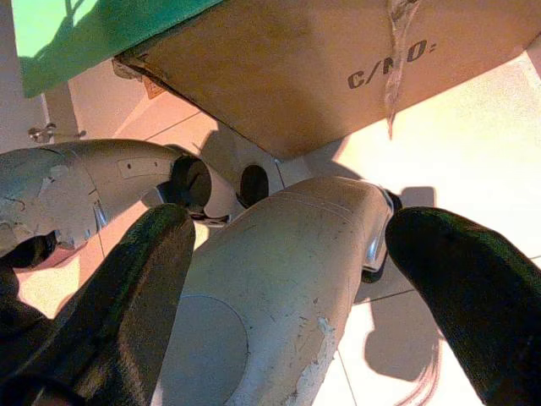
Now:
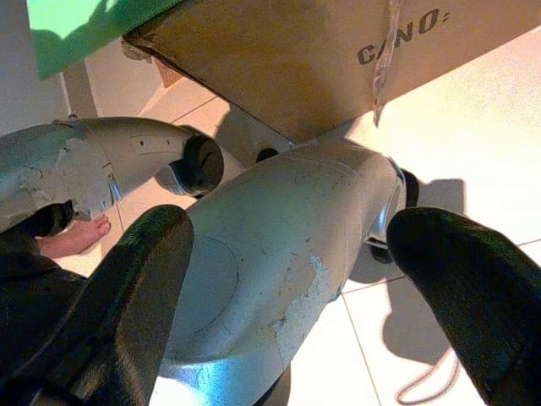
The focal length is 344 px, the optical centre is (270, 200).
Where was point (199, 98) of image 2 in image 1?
[184, 112]
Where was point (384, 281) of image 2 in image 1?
[367, 300]
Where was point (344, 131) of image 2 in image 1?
[332, 151]
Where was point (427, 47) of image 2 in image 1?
[413, 74]
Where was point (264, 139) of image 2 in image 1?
[250, 157]
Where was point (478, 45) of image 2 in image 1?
[460, 73]
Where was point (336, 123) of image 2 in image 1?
[325, 141]
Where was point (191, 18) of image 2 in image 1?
[186, 40]
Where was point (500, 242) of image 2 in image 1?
on the gripper
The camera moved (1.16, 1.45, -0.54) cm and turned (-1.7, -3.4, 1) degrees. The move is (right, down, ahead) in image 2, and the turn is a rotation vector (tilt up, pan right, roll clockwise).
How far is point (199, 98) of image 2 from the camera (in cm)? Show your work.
In image 1: (184, 112)
Lens distortion: small
With the camera's turn undone = (184, 112) rotated by (1.7, 3.4, -1) degrees = (203, 104)
Shift in y = 104 − 98 = 6 px, too small to triangulate
Depth ≈ 80.0 cm
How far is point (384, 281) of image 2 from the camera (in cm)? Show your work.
In image 1: (367, 300)
Lens distortion: small
With the camera's turn undone = (367, 300) rotated by (1.7, 3.4, -1) degrees = (390, 289)
Shift in y = 289 − 281 = 8 px, too small to triangulate
Depth ≈ 61.7 cm
